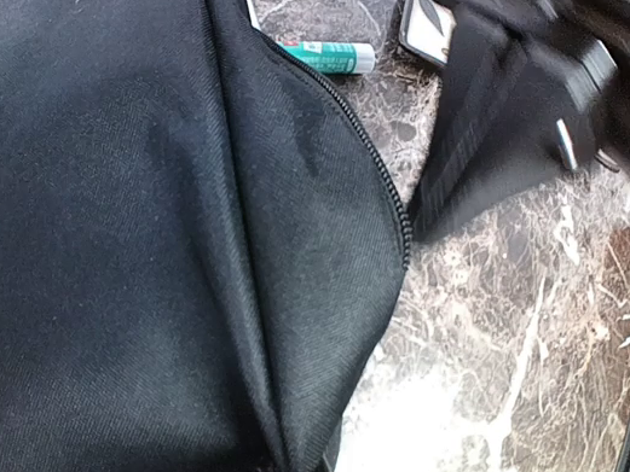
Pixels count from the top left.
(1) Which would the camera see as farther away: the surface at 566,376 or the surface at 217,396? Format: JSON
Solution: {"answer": "surface at 566,376"}
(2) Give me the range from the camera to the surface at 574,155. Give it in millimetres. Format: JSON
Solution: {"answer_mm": 117}
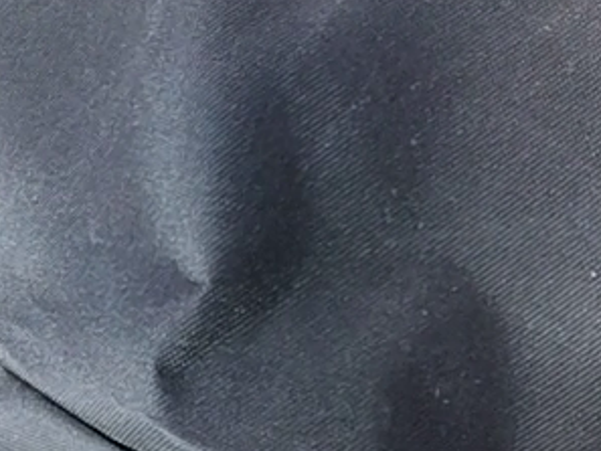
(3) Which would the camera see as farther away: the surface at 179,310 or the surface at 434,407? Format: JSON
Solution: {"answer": "surface at 179,310"}
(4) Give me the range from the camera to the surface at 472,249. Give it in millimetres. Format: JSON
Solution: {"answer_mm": 113}
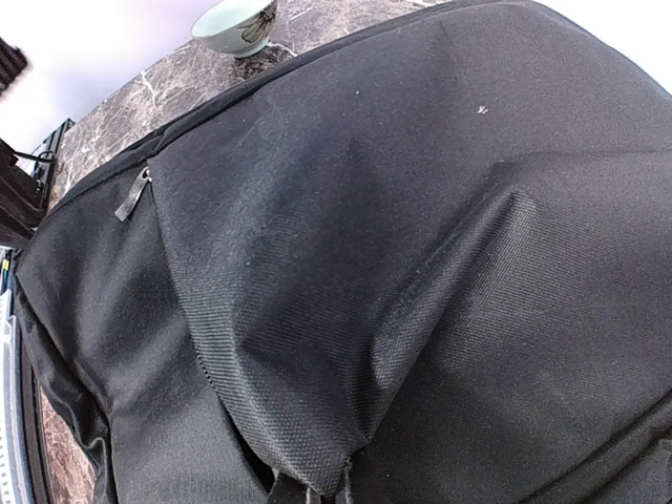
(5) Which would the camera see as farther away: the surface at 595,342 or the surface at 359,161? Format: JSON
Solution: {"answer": "surface at 359,161"}
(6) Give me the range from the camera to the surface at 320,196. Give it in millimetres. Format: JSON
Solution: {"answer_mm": 134}
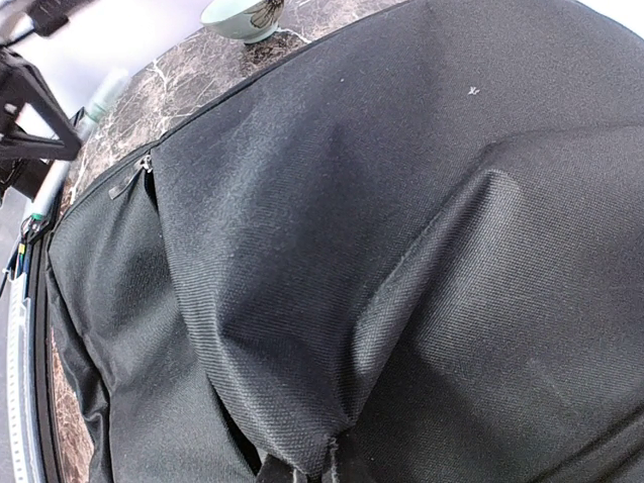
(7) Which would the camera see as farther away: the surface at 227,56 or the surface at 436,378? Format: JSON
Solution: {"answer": "surface at 227,56"}
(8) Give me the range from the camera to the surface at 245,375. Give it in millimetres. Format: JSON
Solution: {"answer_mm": 75}
